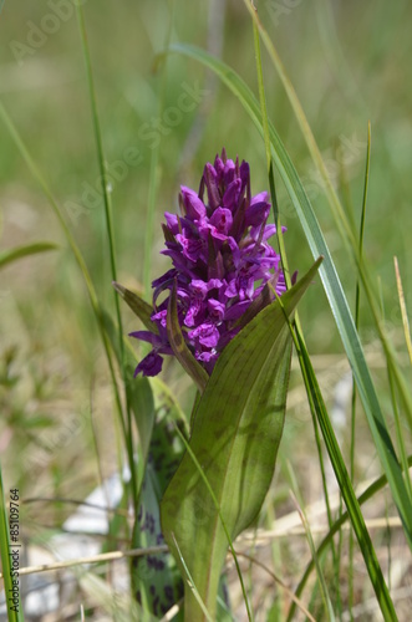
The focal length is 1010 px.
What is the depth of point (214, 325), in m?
0.23
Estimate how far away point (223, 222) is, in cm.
22.9
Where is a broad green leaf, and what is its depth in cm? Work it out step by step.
Pixel: (232, 447)
Endpoints: (187, 618), (319, 260)
Apparent size = √((319 - 187)² + (618 - 260)²) = 382 px
Actual size ≈ 8.6 cm
Distance from the camera = focal length · actual size / apparent size = 1010 · 8.6 / 382 = 22.7 cm
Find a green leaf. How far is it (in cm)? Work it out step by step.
Pixel: (182, 345)
Endpoints: (173, 284), (201, 392)
Apparent size = √((201 - 173)² + (392 - 284)²) = 112 px
Actual size ≈ 2.5 cm
Distance from the camera = focal length · actual size / apparent size = 1010 · 2.5 / 112 = 22.5 cm
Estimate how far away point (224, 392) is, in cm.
22.1
